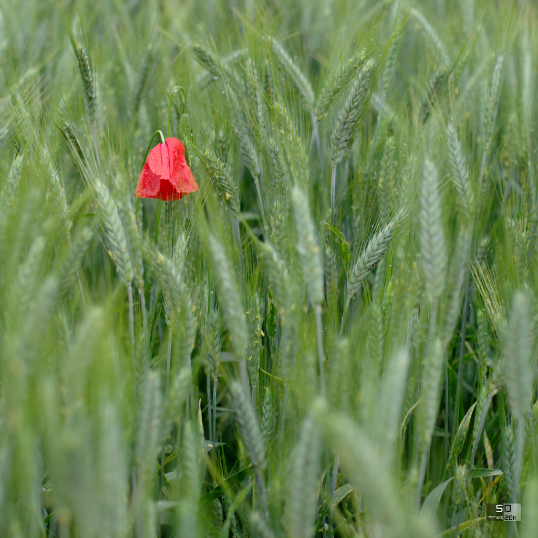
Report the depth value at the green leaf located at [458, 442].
22.6 in.
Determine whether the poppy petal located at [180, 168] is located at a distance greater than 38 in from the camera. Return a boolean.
False
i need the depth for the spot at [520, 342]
17.9 in.
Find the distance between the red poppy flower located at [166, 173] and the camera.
21.9 in.
